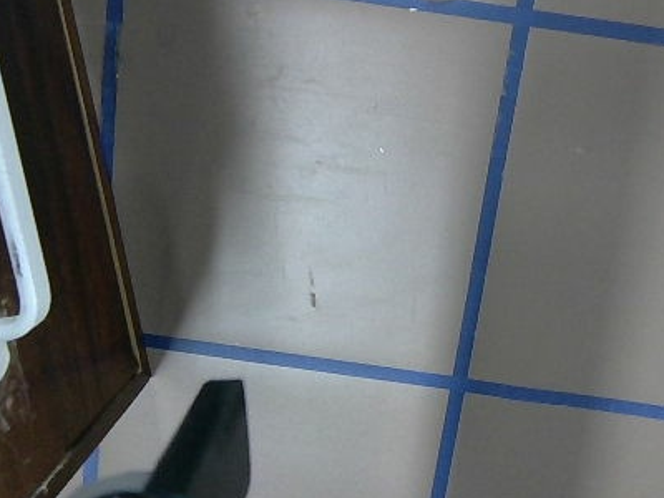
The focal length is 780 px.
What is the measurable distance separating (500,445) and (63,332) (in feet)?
0.918

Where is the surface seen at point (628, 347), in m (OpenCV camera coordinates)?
(0.189, 0.064, 0.482)

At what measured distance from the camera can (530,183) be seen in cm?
45.9

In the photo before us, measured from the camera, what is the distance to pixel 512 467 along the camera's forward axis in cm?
51.8

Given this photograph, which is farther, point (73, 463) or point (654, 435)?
point (654, 435)

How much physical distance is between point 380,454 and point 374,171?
193 mm

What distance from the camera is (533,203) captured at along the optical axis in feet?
1.518

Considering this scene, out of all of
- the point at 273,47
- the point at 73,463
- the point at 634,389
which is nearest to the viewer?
the point at 73,463

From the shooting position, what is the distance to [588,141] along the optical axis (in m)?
0.447

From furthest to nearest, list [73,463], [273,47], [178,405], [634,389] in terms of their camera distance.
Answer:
[178,405]
[634,389]
[273,47]
[73,463]

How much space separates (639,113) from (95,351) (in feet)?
1.123

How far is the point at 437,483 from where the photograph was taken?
0.530 m

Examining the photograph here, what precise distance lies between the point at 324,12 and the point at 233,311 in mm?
196

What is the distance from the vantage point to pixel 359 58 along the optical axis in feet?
1.481

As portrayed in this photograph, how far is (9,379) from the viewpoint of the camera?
1.238 feet

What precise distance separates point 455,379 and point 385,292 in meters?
0.074

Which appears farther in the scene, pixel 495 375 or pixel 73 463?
pixel 495 375

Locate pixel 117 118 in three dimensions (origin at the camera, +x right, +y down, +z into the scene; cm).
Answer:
(-12.8, -7.9, 48.2)

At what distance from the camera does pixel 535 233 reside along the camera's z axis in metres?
0.468

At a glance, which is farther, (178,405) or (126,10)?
(178,405)

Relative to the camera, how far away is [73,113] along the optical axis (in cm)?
45.7

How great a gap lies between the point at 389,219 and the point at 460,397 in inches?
5.07

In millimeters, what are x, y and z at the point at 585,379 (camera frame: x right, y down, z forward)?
(163, 85, 493)
